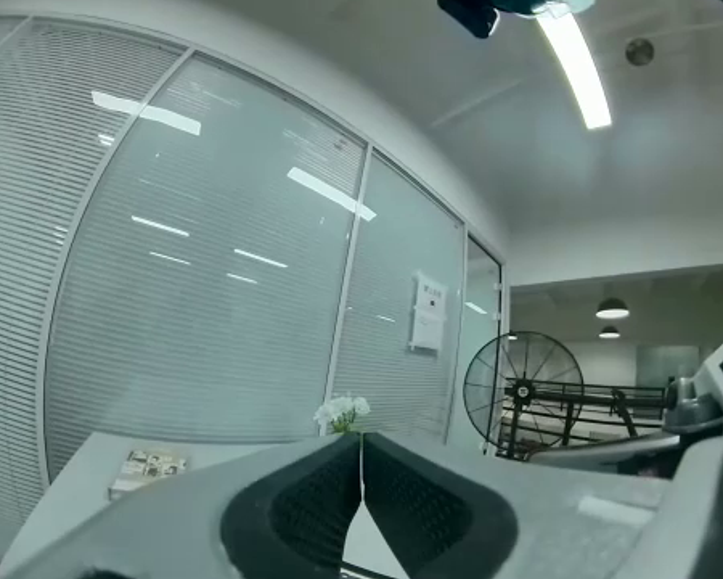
70 centimeters: is the point at (428, 343) farther than that from the camera? (yes/no)
=> yes
Which of the point at (257, 139) and the point at (477, 258) is at the greater distance from the camera?
=> point at (477, 258)
What's the depth of the point at (191, 184) in this frame in centimetres? Roughly is fine. Leave out the unit.
=> 78
Can you tell if the point at (347, 414) is closer to the camera than the point at (270, 151)? (yes/no)
=> yes
Is the point at (421, 174) in excess of 70 centimeters from the lens? (yes/no)
=> yes
